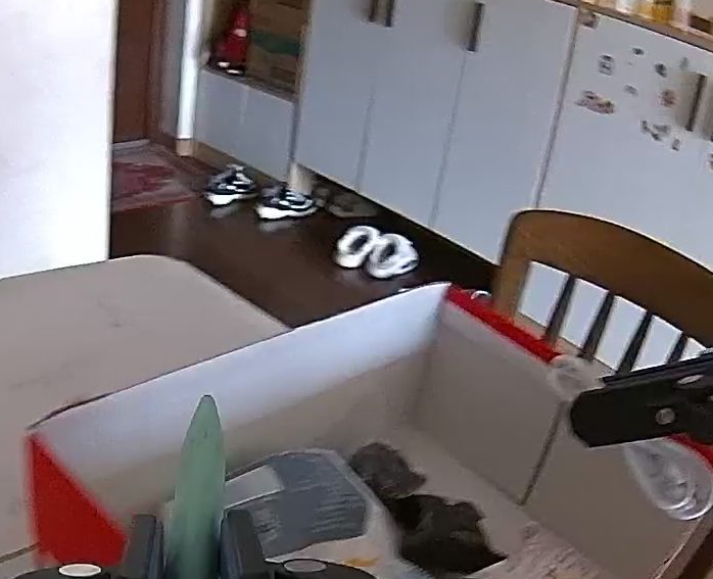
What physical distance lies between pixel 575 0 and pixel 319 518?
1.83m

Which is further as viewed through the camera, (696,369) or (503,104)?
(503,104)

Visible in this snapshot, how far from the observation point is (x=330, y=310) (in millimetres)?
2212

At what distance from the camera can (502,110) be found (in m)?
2.09

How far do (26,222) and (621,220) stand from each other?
1430mm

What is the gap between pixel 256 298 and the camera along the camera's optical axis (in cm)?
219.0

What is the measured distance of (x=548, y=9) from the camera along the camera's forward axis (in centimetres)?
190.6

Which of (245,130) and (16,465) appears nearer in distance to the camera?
(16,465)

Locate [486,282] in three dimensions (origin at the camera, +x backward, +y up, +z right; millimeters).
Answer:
(-2330, 25, 401)

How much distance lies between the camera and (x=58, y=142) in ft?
4.08

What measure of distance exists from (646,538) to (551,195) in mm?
1735

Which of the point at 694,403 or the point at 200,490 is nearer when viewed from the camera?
the point at 200,490

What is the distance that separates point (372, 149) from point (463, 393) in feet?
6.78

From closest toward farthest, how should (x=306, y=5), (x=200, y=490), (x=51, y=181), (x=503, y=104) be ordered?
1. (x=200, y=490)
2. (x=51, y=181)
3. (x=503, y=104)
4. (x=306, y=5)

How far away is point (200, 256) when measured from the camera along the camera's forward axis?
93.11 inches

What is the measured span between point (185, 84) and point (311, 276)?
1.18 meters

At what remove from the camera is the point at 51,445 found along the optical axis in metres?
0.29

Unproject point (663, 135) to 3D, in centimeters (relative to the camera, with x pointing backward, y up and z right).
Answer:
(-177.0, 38.2, 77.3)

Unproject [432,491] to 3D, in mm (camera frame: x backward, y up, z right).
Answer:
(-455, -121, 49)

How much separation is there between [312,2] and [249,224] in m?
0.81

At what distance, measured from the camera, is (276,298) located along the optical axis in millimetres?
2210

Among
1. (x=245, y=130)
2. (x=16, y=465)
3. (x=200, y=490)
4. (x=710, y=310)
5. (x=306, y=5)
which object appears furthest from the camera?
(x=245, y=130)

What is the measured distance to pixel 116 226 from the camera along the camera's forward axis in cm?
246.2
